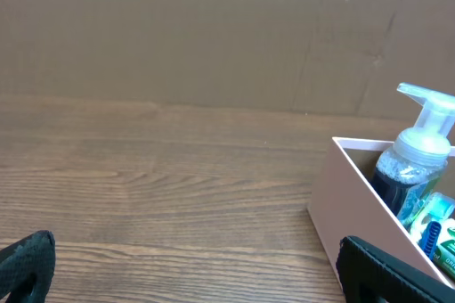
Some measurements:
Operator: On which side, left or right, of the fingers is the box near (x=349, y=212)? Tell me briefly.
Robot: Should be right.
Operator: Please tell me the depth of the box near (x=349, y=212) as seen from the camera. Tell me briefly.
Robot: Approximately 258 millimeters.
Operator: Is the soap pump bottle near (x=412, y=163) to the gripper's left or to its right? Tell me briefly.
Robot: Going by the photo, right.
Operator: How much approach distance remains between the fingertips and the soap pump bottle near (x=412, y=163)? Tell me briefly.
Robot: Approx. 160 millimeters.
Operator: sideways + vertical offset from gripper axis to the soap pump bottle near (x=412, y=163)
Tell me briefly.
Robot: Go 199 millimeters right and 61 millimeters down.
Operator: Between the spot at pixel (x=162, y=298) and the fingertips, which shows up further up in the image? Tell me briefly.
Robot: In the image, the fingertips appear further up.
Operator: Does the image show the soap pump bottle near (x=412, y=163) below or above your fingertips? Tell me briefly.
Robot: The soap pump bottle near (x=412, y=163) appears above the fingertips in the image.
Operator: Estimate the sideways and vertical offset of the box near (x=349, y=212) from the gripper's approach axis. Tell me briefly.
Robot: Move the gripper 136 millimeters right and 97 millimeters down.
